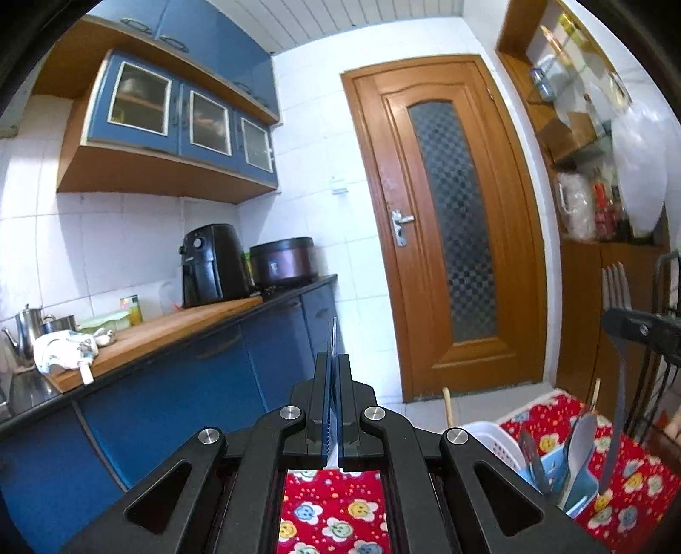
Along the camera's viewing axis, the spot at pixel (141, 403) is 34cm out.
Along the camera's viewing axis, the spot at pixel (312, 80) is 121cm out.
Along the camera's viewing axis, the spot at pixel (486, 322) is 121cm out.
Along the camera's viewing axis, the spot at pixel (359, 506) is 27cm out.
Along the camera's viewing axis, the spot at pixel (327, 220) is 135cm out.
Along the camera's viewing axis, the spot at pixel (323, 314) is 122cm out.
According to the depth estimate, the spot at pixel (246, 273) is 97cm from the camera.
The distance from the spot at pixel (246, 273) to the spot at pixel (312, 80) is 125cm.
